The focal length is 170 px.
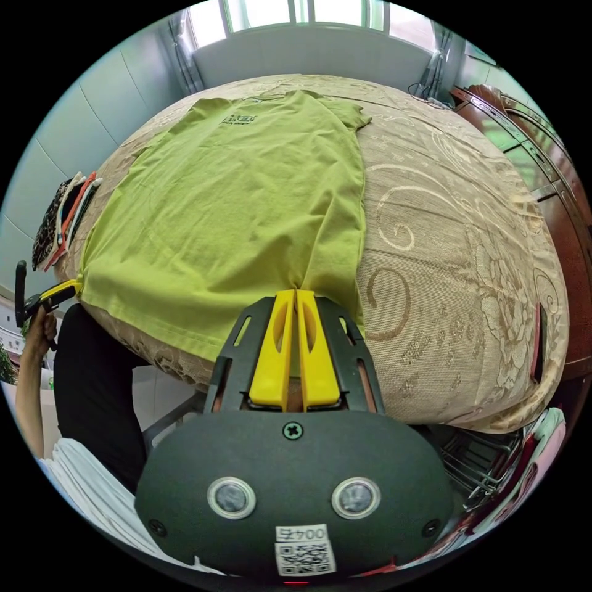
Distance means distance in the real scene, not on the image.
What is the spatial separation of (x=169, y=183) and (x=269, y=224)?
10.41 inches

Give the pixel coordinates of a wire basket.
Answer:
(475, 456)

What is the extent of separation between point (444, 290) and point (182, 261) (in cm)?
34.1

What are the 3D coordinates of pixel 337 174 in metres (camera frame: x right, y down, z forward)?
(0.059, -0.190, 0.216)

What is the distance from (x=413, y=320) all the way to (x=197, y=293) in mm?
241

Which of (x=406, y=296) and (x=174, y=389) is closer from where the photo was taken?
(x=406, y=296)

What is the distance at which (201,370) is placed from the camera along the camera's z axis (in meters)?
0.171

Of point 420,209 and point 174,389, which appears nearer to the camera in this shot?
point 420,209

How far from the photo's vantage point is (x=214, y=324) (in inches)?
6.76

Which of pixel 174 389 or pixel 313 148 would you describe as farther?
pixel 174 389

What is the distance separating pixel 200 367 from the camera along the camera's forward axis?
0.171m

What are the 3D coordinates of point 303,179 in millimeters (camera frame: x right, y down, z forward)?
(8, -183, 224)

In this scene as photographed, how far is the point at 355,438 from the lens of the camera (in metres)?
0.042

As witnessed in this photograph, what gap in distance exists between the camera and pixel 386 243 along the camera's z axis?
0.195 metres

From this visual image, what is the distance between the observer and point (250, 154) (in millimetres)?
248

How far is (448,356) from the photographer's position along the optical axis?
15.0 cm

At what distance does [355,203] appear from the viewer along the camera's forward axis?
20.3 cm

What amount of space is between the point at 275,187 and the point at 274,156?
0.316 ft
